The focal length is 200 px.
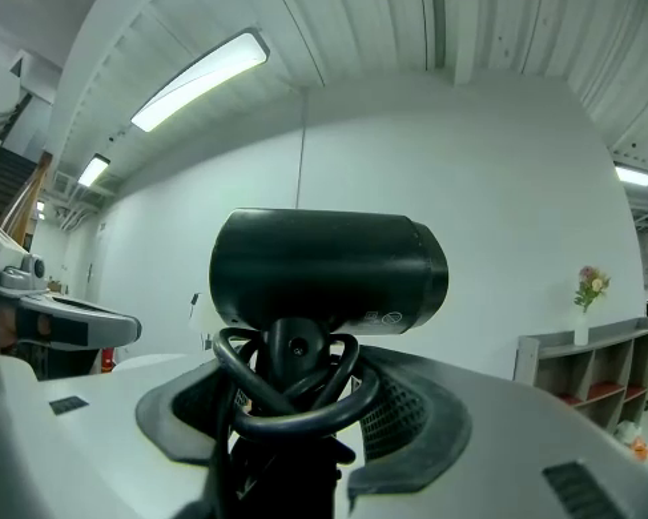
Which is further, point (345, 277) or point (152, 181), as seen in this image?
point (152, 181)

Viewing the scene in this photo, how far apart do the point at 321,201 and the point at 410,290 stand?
3.122ft

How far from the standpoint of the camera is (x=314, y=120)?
1.125 metres

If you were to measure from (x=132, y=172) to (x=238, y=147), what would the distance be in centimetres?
235.5

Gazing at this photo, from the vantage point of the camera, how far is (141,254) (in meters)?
1.496

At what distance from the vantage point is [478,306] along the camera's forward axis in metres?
0.699

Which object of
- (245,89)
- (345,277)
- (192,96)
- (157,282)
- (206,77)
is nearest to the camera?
(345,277)

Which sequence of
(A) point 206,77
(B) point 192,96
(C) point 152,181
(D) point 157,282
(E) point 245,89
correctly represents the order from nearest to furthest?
(A) point 206,77
(B) point 192,96
(E) point 245,89
(D) point 157,282
(C) point 152,181

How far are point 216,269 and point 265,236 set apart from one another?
0.100ft

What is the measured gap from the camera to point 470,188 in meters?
0.781

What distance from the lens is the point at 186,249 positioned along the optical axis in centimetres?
126.4

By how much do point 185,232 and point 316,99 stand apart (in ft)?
4.569

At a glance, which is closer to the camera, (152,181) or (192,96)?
(192,96)

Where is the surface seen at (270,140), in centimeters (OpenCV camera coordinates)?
(-35.6, -82.5, 120.8)

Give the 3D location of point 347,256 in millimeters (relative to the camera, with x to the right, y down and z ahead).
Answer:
(12, -2, 100)

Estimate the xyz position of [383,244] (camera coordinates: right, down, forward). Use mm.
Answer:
(32, -8, 104)

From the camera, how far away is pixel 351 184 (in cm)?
96.3

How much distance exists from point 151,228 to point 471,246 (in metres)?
2.449

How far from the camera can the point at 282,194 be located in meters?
1.083

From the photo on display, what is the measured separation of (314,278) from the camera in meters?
0.096

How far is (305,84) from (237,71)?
61.7cm

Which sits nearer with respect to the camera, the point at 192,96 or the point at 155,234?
the point at 192,96

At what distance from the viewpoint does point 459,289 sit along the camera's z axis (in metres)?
0.736
